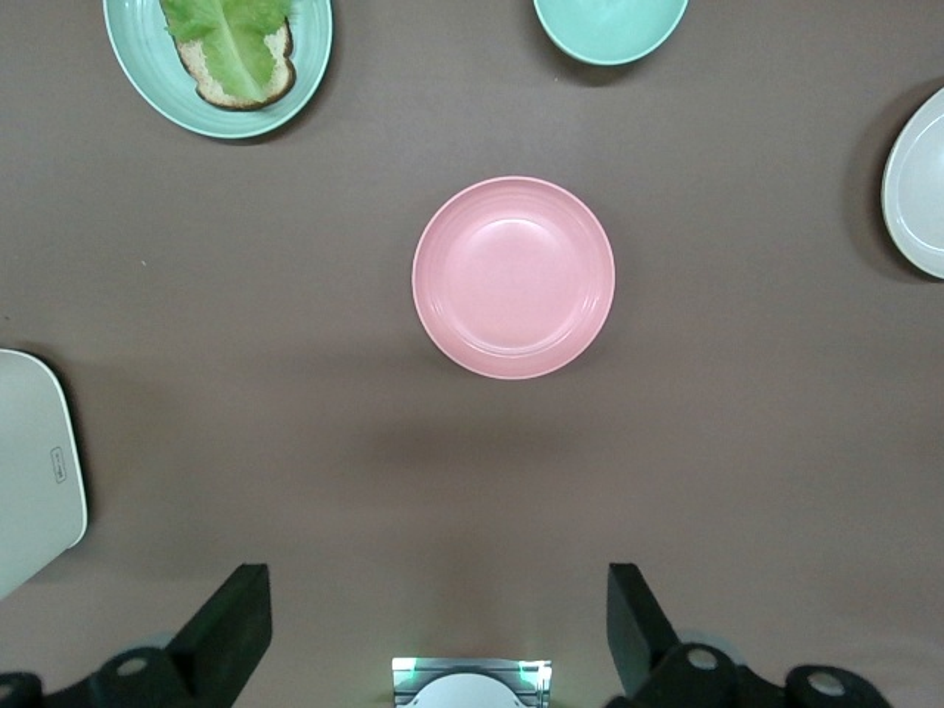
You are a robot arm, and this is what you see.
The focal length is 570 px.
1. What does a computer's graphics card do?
It produces the images that a computer shows on its screen.
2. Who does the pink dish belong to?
I can't tell from the photo who owns it.
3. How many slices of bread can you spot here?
There is one slice of bread in view.
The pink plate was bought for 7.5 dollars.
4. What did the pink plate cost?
7.5 dollars.
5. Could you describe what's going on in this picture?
A gripper's camera looks down on a plain brownish-grey surface with some pastel and white tableware spread around. Some bread topped with a green leaf sits near the top left, and a pale object with rounded corners is at the left edge. The gripper's dark fingers show along the bottom.
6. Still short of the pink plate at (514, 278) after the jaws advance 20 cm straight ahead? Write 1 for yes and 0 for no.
1
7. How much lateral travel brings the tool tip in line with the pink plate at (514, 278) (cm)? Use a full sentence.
Lining my fingers up with the pink plate at (514, 278) takes a sideways move of 4.7 cm to the right.
